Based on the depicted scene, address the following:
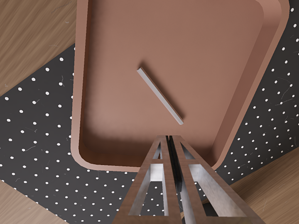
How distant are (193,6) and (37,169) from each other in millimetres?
221

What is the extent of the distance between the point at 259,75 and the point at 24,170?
0.253 m

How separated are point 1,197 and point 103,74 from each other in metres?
0.187

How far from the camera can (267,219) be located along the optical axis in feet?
0.982

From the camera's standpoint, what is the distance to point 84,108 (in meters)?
0.160

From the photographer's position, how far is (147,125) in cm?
18.0

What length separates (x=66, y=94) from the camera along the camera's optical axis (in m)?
0.157

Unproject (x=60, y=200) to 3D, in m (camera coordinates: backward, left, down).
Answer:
(-0.207, 0.108, 0.107)

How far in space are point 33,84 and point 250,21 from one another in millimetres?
200

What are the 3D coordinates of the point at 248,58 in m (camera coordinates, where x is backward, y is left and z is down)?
(-0.168, -0.097, -0.052)

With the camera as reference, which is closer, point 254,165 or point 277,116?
point 277,116

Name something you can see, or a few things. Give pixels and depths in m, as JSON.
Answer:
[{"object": "tray", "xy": [182, 62], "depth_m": 0.159}]

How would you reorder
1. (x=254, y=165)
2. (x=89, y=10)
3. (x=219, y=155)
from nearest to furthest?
(x=89, y=10), (x=219, y=155), (x=254, y=165)

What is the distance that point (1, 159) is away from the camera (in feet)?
0.568

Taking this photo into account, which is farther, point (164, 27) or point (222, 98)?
point (222, 98)

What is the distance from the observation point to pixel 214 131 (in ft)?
0.649

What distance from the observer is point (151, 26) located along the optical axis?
142mm

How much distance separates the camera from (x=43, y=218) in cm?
21.6
